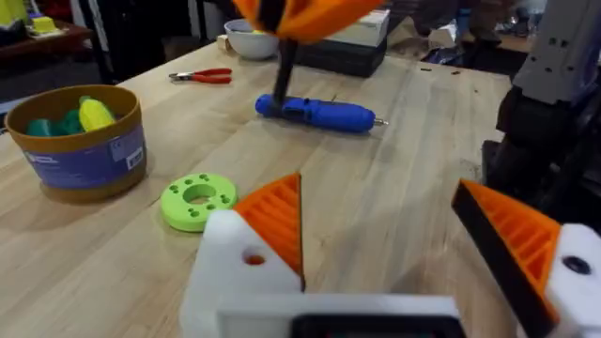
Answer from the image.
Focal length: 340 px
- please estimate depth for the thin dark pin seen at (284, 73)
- roughly 10.6 cm
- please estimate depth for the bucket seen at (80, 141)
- roughly 35.5 cm
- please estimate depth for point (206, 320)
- roughly 12.8 cm
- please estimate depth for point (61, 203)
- roughly 41.0 cm
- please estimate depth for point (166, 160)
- roughly 49.2 cm
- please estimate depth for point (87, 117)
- roughly 40.3 cm
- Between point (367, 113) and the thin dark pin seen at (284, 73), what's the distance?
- roughly 46.5 cm
